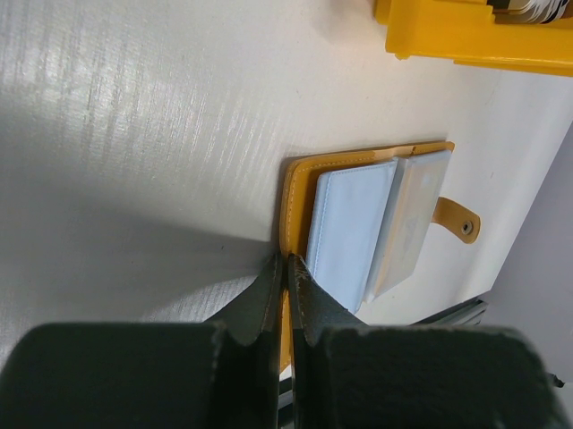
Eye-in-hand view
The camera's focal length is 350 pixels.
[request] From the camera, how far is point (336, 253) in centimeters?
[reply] About 17.3cm.
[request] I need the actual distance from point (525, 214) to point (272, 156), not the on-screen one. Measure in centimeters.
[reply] About 71.3cm.
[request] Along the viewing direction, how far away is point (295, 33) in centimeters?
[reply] About 11.4cm.
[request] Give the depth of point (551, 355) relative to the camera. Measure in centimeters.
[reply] About 65.3cm.
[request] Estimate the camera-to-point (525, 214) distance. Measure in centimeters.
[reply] About 66.3cm.
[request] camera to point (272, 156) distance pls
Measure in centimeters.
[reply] About 12.9cm.
